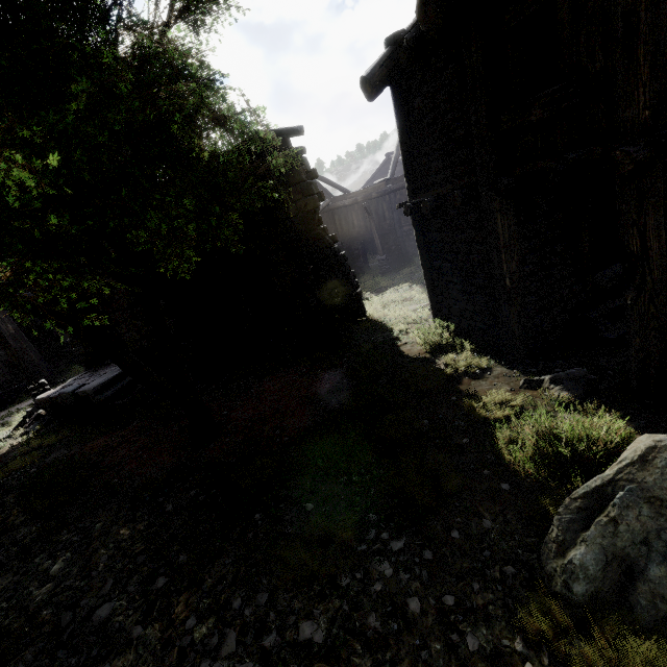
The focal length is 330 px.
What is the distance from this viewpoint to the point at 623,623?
2.69 meters

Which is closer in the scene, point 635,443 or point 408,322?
point 635,443

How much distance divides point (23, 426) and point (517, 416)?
614 inches

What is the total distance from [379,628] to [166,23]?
9179 millimetres

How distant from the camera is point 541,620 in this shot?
2816mm

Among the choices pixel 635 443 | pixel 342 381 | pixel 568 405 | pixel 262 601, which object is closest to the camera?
pixel 635 443

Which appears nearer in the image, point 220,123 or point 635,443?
point 635,443

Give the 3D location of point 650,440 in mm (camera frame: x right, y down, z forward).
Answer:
(2897, 975, 3045)

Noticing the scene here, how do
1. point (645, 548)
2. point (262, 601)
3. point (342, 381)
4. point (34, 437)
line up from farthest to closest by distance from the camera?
point (34, 437), point (342, 381), point (262, 601), point (645, 548)

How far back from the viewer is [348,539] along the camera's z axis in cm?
410

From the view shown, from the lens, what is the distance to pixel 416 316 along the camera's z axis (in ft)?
42.8

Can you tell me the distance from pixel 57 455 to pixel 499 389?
11.0 m

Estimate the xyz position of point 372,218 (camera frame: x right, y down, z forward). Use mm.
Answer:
(2463, -7257, 21016)

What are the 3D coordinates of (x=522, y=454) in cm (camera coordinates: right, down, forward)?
(254, 163, 448)

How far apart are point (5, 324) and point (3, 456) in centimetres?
1477

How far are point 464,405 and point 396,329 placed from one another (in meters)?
5.48

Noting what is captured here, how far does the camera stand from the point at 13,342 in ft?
66.7

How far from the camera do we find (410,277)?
19.5 m

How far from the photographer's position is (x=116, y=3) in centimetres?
412

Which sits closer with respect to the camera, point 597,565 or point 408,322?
point 597,565

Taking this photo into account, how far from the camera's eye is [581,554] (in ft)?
9.42

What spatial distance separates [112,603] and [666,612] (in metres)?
5.84

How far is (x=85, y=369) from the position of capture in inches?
584
